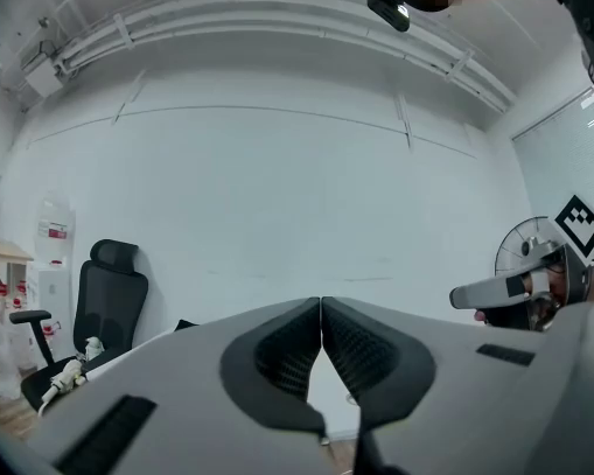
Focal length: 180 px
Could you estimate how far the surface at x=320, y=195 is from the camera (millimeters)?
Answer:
972 mm
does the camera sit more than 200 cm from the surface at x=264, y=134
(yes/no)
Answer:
no
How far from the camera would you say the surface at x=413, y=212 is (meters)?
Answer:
1.001 m
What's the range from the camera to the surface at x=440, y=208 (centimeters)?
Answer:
102.1 cm
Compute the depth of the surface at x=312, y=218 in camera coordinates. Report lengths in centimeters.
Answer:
95.4 cm
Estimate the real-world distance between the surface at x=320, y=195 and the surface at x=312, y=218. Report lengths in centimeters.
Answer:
14.6 cm
